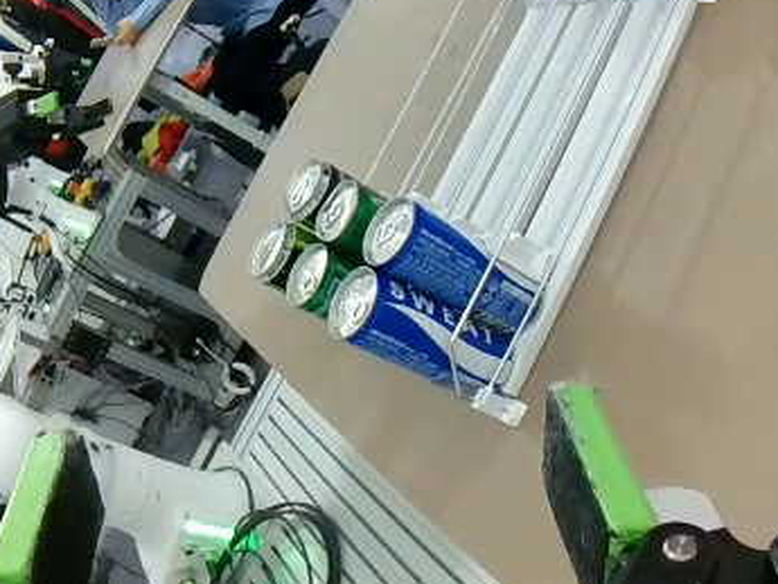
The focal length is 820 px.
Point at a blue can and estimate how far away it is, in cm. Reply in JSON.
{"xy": [379, 316], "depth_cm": 53.2}
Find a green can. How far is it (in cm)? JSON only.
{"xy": [343, 217], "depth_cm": 61.3}
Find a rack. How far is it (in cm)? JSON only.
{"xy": [528, 147], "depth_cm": 70.3}
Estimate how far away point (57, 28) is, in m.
3.745
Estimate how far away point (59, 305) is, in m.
2.581
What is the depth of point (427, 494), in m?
0.608
